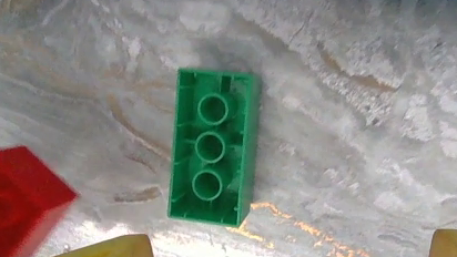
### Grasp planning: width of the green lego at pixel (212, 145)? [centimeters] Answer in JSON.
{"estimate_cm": 3.5}

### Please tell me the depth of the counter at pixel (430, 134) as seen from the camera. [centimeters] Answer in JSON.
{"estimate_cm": 18.8}

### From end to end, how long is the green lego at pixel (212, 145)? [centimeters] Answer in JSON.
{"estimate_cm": 6.3}

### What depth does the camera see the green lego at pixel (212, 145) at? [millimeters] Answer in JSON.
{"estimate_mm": 188}

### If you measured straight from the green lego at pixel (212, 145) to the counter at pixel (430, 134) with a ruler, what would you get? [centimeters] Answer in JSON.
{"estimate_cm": 9.5}

